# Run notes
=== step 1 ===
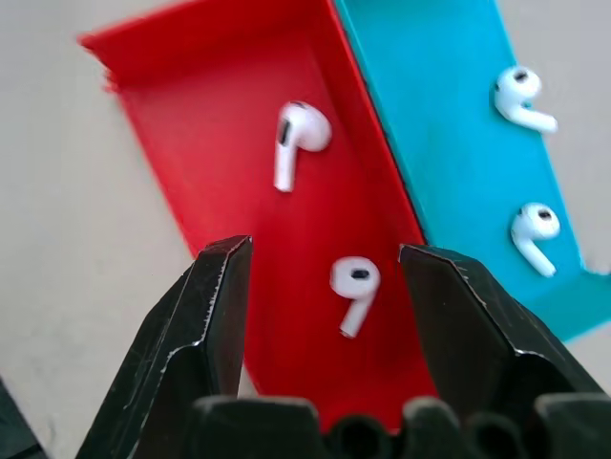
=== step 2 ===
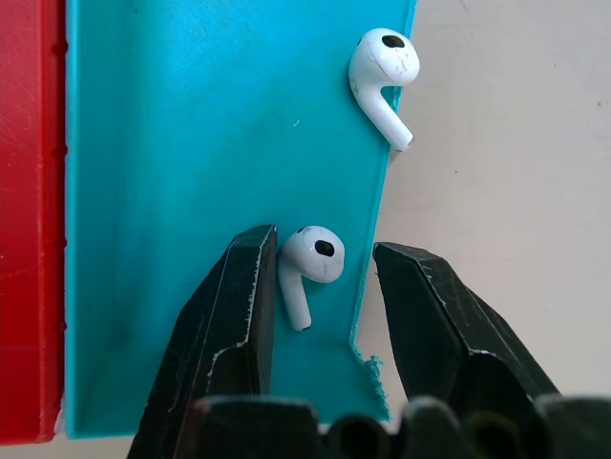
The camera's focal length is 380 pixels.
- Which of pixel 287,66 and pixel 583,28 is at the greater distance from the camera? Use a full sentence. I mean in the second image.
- Measured from the camera, the farther of pixel 287,66 and pixel 583,28 is pixel 583,28.
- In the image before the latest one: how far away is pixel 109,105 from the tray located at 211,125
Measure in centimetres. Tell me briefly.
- Straight-line distance, the tray located at 211,125 to pixel 109,105: 3.4 centimetres.
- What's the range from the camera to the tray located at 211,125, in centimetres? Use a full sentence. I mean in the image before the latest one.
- The estimated depth of the tray located at 211,125 from the camera is 13.1 centimetres.
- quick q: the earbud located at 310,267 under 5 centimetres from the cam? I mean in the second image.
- no
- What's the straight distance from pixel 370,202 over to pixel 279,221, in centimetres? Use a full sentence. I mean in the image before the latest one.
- From pixel 370,202 to pixel 279,221 it is 3.4 centimetres.
